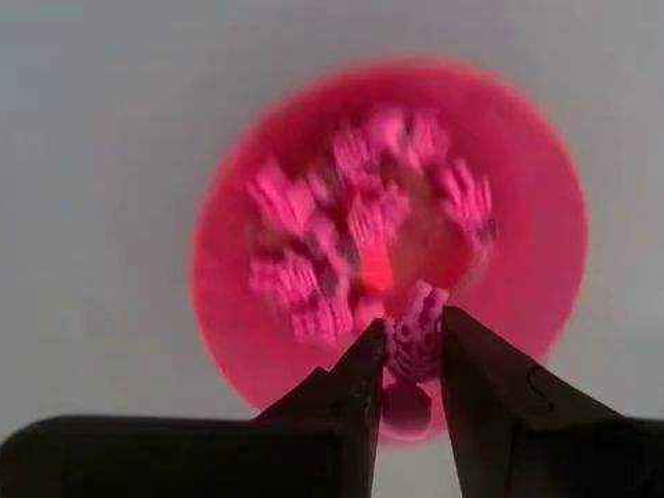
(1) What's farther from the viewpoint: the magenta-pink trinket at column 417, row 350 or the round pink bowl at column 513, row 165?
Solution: the round pink bowl
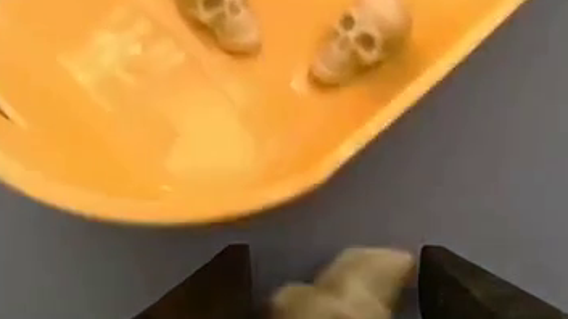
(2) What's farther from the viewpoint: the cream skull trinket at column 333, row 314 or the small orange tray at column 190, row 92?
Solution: the small orange tray
